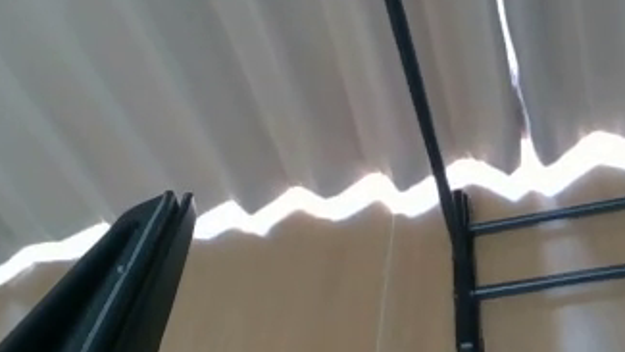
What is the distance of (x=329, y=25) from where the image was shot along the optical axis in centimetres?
118.1

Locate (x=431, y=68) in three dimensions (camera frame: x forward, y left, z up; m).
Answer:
(1.199, -0.225, 0.202)

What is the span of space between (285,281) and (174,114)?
413 mm

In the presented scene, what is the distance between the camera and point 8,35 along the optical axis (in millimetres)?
1314

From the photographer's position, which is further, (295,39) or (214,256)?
(214,256)

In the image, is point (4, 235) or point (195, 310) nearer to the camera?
point (195, 310)

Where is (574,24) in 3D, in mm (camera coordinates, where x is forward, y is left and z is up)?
(1093, -455, 265)

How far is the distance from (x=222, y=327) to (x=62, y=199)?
0.591 m

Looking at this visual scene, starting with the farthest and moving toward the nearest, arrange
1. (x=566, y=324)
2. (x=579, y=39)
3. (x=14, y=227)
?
(x=14, y=227) → (x=579, y=39) → (x=566, y=324)

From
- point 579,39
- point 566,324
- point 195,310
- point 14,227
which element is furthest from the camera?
point 14,227

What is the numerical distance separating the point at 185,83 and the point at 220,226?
36.3cm

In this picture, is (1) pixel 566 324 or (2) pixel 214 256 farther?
(2) pixel 214 256

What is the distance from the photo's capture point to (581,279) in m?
0.995

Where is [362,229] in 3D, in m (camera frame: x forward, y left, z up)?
(1.325, -0.106, -0.112)

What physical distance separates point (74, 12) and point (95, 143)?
0.307 m

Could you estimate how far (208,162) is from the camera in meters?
1.418

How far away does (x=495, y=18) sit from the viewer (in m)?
1.101

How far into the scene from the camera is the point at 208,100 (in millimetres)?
1320

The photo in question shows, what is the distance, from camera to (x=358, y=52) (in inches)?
46.31

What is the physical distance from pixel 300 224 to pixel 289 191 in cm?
8.8

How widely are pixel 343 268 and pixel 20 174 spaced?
82.3 centimetres

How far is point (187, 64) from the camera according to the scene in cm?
127.6

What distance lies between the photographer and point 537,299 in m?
1.011
